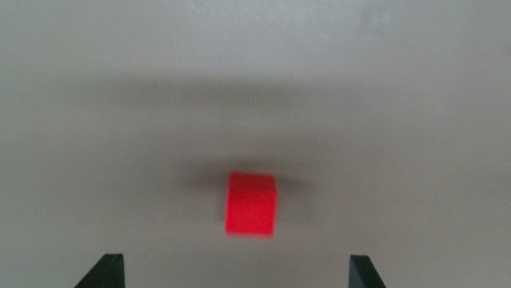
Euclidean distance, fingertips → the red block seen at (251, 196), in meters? Around 0.210 m to the red block seen at (251, 196).
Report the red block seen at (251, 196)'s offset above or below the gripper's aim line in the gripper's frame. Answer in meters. The gripper's vertical error to the red block seen at (251, 196), expressed in its own frame, is 0.031 m down.
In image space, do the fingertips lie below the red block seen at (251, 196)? Yes.
